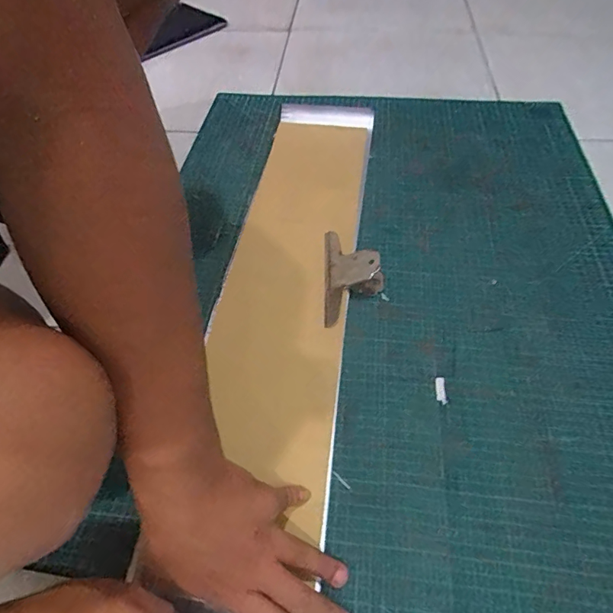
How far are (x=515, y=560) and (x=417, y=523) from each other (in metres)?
0.080

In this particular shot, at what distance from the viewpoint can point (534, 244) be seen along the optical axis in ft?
1.819

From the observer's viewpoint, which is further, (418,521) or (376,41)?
(376,41)

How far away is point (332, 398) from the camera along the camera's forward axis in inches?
16.54

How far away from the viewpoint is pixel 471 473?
0.393 metres

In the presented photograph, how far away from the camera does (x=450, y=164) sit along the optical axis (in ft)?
2.110

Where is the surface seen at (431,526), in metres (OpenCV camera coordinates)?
(0.103, 0.182, 0.367)

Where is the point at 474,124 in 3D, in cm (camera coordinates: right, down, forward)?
(25.4, -27.4, 66.7)

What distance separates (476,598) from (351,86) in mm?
810

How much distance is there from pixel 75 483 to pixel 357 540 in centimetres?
24.6

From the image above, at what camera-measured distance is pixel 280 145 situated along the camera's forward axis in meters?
0.676

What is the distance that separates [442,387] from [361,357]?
8.6cm

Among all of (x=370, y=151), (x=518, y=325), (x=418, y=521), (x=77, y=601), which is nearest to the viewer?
(x=77, y=601)

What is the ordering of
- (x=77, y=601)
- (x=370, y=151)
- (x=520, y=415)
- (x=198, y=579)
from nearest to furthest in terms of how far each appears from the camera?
(x=77, y=601)
(x=198, y=579)
(x=520, y=415)
(x=370, y=151)

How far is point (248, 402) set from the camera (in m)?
0.425

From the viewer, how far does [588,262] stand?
52.8 cm

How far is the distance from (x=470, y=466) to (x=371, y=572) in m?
0.126

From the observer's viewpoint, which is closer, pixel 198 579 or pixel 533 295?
pixel 198 579

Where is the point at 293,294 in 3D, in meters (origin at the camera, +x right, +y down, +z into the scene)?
(-0.015, -0.014, 0.511)

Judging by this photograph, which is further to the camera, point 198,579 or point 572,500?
point 572,500

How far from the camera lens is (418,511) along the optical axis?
37.3 cm

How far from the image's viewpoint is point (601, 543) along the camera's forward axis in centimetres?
35.8

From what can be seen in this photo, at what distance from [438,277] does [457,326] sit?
0.072 meters
